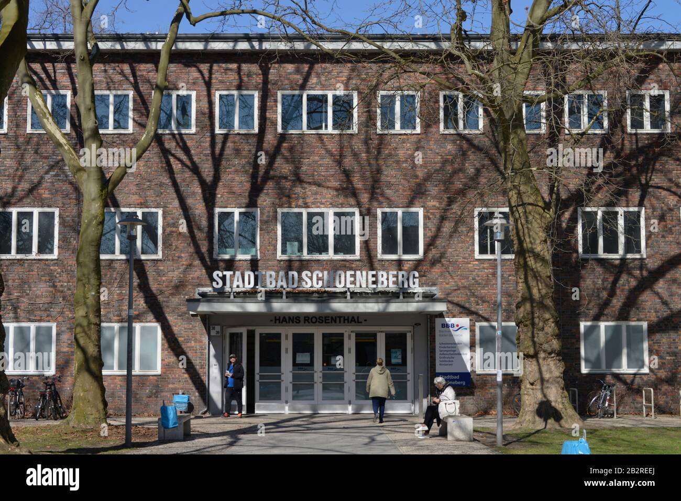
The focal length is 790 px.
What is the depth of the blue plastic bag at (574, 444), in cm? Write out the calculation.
Edge pixels: (560, 453), (591, 453)
Real size ≈ 34.9 cm
Size in pixels = 591 − 560 = 31 px
Depth = focal length × real size / size in pixels = 790 × 34.9 / 31 = 889.4 cm
